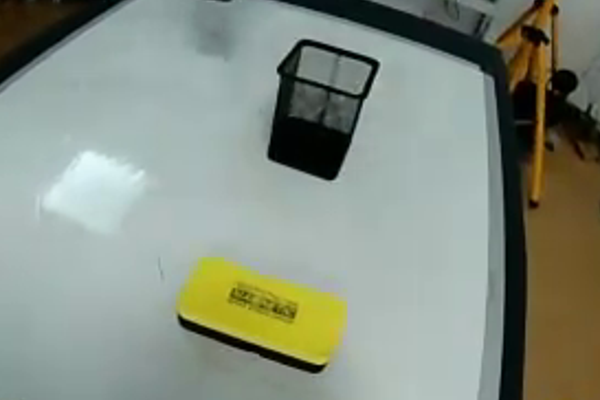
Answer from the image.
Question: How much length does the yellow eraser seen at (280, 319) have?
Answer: Maybe 11.0 centimeters.

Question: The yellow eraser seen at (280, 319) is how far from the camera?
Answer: 29.9 centimeters.

